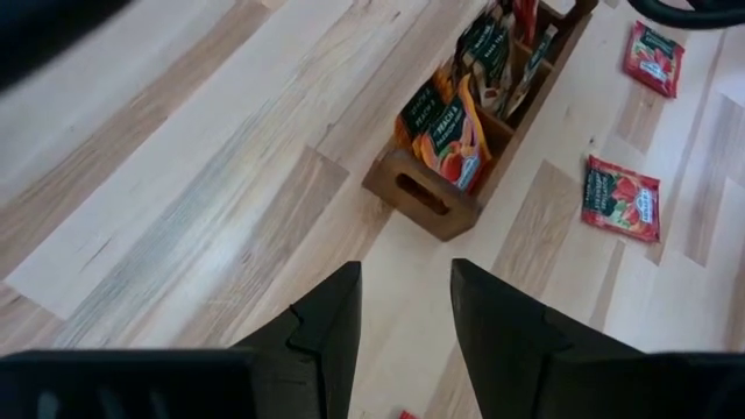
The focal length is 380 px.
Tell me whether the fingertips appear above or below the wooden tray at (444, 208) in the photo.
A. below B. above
A
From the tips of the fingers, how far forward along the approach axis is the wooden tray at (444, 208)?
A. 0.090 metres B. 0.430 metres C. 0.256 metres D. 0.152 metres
D
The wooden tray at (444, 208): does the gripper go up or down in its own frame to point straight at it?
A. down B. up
A
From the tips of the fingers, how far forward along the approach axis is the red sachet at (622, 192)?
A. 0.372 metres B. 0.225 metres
B
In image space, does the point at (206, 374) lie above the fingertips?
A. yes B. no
B
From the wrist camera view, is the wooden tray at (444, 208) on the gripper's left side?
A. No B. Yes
A
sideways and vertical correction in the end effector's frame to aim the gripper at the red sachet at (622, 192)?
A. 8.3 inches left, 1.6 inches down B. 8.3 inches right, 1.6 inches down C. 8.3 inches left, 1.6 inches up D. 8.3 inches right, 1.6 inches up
B
